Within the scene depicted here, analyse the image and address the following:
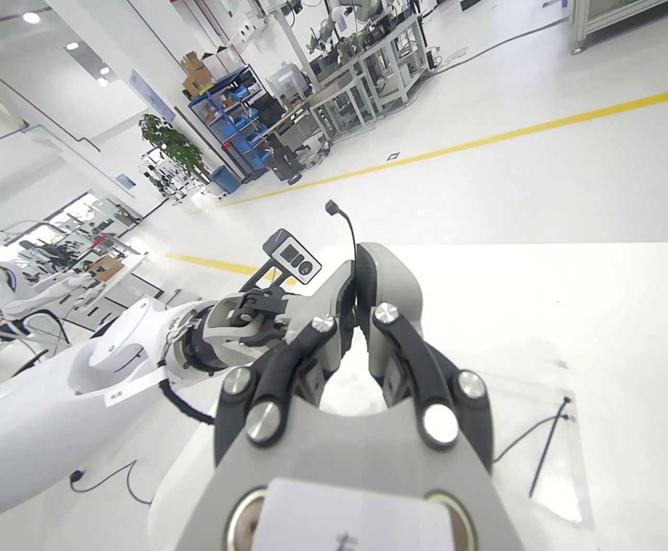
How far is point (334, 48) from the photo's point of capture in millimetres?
3542

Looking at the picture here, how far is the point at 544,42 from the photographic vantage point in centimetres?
253.2

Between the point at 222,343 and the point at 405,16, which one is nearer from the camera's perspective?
the point at 222,343

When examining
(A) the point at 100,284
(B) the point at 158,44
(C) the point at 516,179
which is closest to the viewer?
(C) the point at 516,179

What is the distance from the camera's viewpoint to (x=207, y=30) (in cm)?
472.5

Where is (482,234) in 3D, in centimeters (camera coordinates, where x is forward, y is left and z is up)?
(133.5, -74.3, 13.4)

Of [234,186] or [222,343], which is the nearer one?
[222,343]

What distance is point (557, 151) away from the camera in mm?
1465

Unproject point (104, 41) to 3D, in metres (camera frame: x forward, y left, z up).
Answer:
(3.588, 3.904, 3.383)

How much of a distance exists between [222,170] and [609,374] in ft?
19.535

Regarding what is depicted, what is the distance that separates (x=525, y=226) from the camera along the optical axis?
1.240 metres

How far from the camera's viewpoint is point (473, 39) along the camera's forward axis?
3.675 m

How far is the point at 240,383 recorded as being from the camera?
0.221 feet

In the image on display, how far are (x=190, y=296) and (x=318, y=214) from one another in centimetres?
170.5

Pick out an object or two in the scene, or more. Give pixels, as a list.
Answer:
- zip tie (351, 229)
- clear tray (571, 471)

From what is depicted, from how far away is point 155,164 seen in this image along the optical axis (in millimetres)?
5462

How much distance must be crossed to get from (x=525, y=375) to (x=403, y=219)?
1.543m

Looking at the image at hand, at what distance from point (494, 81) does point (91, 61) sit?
699.6 centimetres
